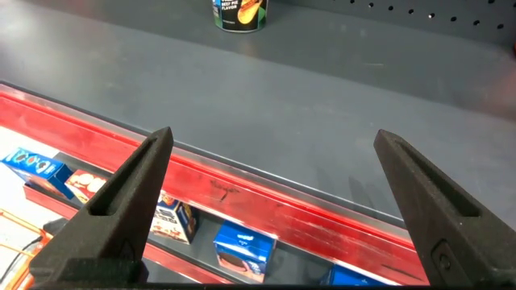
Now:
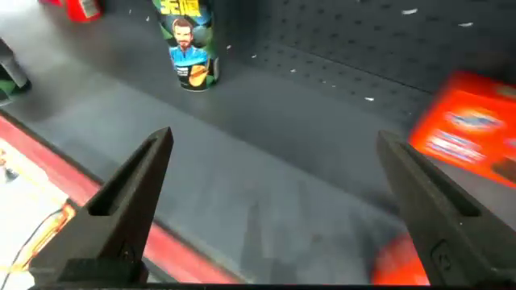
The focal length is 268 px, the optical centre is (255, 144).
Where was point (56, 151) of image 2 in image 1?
[50, 99]
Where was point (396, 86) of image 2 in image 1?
out of view
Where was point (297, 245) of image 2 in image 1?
[460, 174]
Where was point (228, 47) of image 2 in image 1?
out of view
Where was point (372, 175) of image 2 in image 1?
[496, 85]
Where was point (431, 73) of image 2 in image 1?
out of view
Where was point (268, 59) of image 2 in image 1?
out of view
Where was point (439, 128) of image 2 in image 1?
out of view
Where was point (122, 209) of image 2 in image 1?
on the gripper
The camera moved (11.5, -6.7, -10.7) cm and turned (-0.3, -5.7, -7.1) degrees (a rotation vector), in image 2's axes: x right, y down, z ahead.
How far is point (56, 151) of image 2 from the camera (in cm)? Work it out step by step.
Match in image 1: (50, 99)
Lens distortion: small
Without the rotation = (50, 99) rotated by (0.3, 5.7, 7.1) degrees = (96, 79)
Shift in y = 79 − 151 = -72 px
Pixels from centre = 79 − 144 = -65 px
Depth = (focal length × move down − pixels from centre × move ahead) ÷ shift = (268 × (-6.7) − (-65) × (-10.7)) ÷ (-72) = (-1795.6 − 695.5) ÷ (-72) = -2491.1 ÷ (-72) = 34.6 cm
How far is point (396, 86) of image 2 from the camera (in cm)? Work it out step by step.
Match in image 1: out of view, so can't triangulate
Estimated depth ≈ 39.1 cm
